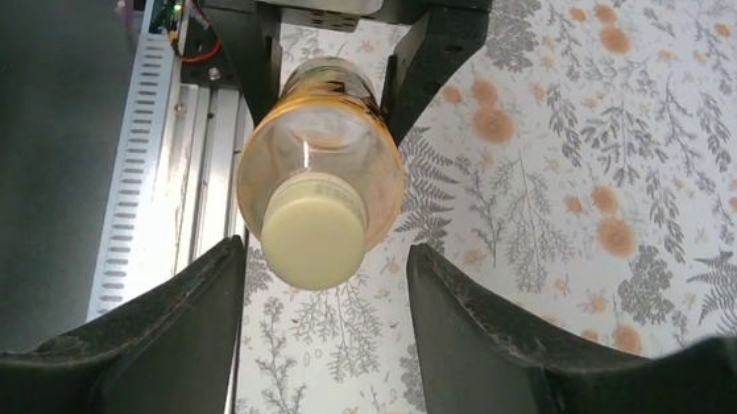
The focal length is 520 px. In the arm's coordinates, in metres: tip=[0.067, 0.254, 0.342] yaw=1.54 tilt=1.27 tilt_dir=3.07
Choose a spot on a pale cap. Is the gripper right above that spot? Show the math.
Pale cap: pixel (313, 243)
Going straight down, the gripper lands at: (324, 253)
Offset right in the image ≈ -0.004 m
Offset up in the image ≈ 0.000 m
Image right, in the arm's axes = (cos(yaw), sin(yaw)) = (cos(1.54), sin(1.54)) = (0.031, 1.000)
Image up, in the arm's axes = (-sin(yaw), cos(yaw)) = (-1.000, 0.031)
Move = offset right × image right + offset up × image up = -0.004 × (0.031, 1.000) + 0.000 × (-1.000, 0.031) = (0.000, -0.004) m
New position = tip + move = (0.067, 0.254) + (0.000, -0.004) = (0.067, 0.250) m
Distance to move = √(0.000² + (-0.004)²) = 0.004 m
Lined up (within 0.02 m)? 0.004 < 0.02, so yes
